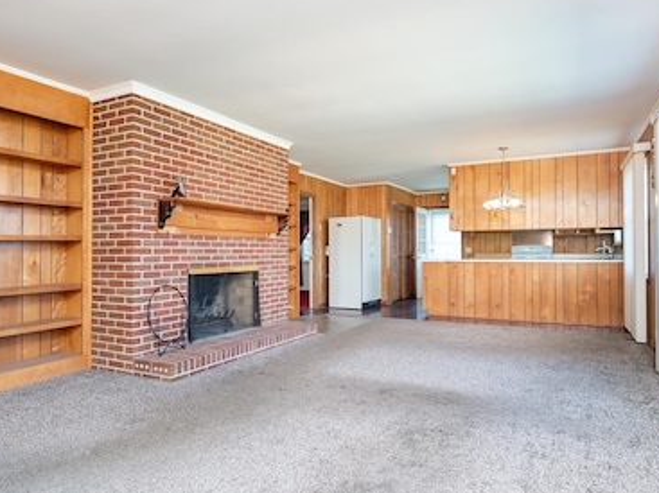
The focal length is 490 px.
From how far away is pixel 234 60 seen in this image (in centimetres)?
343

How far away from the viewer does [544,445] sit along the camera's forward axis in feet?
8.23

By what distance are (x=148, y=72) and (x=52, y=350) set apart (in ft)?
7.97

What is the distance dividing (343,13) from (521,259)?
5559 millimetres

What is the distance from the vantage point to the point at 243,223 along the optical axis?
5133 millimetres

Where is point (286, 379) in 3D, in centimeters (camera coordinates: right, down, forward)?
(-34, 101, 374)

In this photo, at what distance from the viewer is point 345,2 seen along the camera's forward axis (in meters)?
2.68

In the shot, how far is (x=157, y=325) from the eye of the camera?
4.06m

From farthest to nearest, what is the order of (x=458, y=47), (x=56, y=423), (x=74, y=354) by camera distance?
(x=74, y=354), (x=458, y=47), (x=56, y=423)

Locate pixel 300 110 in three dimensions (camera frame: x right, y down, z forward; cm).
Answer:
(-28, -130, 465)

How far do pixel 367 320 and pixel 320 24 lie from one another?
4.80 meters

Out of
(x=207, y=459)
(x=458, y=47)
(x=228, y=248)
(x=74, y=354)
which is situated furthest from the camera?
(x=228, y=248)

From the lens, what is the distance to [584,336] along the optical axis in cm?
575

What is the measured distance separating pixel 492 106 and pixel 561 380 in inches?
98.5

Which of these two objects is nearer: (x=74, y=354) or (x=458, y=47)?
(x=458, y=47)

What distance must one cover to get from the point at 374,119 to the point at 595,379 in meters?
3.03

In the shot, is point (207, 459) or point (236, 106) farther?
point (236, 106)

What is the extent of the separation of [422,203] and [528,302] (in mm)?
4339

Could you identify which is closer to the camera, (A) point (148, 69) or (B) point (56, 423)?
(B) point (56, 423)

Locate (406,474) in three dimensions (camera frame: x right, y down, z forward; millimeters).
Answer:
(333, 994, 2168)

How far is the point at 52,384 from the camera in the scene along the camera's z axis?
3.57 meters

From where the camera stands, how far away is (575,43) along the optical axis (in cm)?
329

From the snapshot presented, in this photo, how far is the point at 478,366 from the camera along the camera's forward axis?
4181 mm
